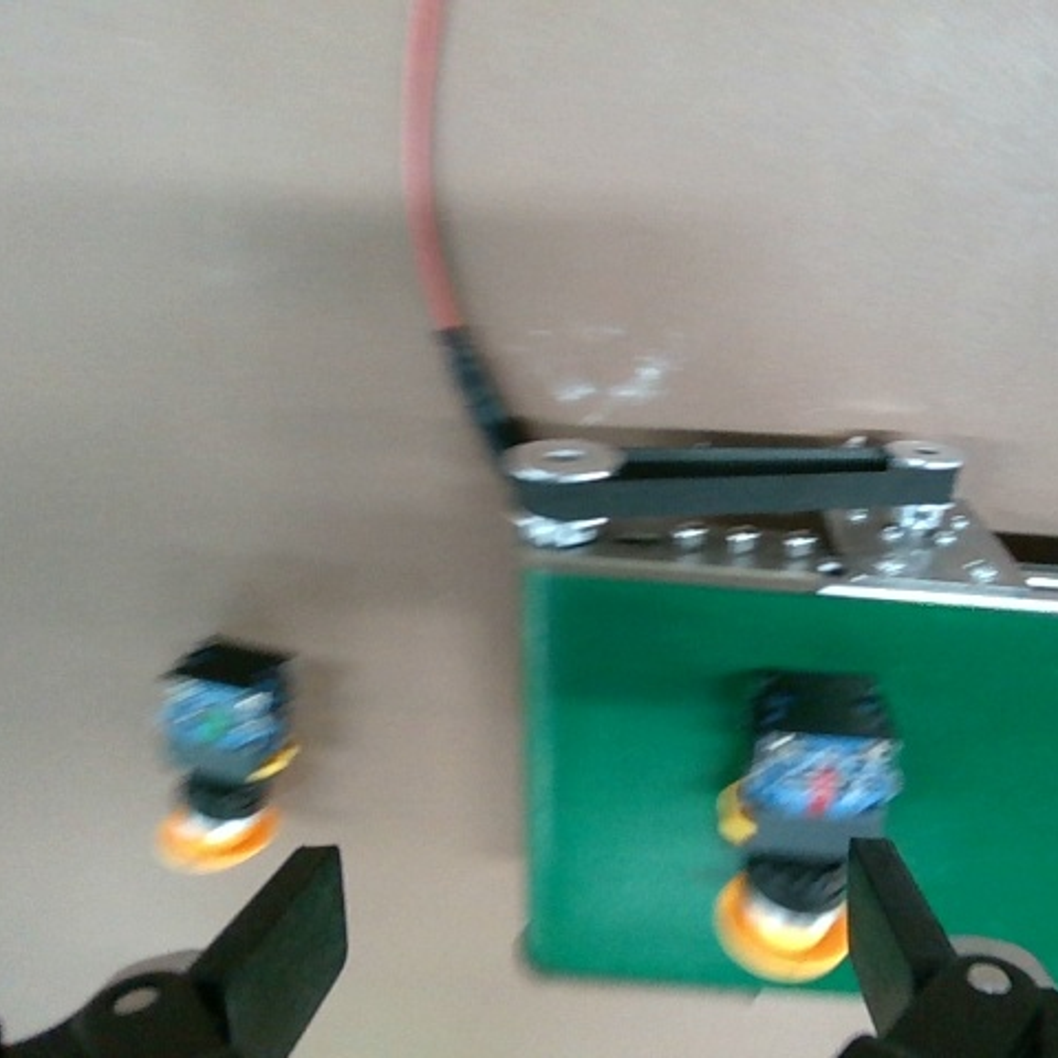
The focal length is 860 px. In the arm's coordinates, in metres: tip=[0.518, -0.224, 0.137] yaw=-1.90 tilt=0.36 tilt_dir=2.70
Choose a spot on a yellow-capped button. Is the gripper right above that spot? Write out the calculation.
Yellow-capped button: pixel (805, 821)
Going straight down, the gripper lands at: (627, 649)
Gap right in the image ≈ 0.047 m
Gap up in the image ≈ -0.036 m
Image right, in the arm's axes = (cos(yaw), sin(yaw)) = (cos(-1.90), sin(-1.90)) = (-0.323, -0.946)
Image up, in the arm's axes = (-sin(yaw), cos(yaw)) = (0.946, -0.323)
Move = gap right * image right + gap up * image up = 0.047 * (-0.323, -0.946) + (-0.036) * (0.946, -0.323) = (-0.049, -0.033) m
Goal = tip + move = (0.518, -0.224) + (-0.049, -0.033) = (0.469, -0.257) m
Length of the move = sqrt((-0.049)^2 + (-0.033)^2) = 0.059 m
Lined up (within 0.02 m)? 0.059 >= 0.02, so no
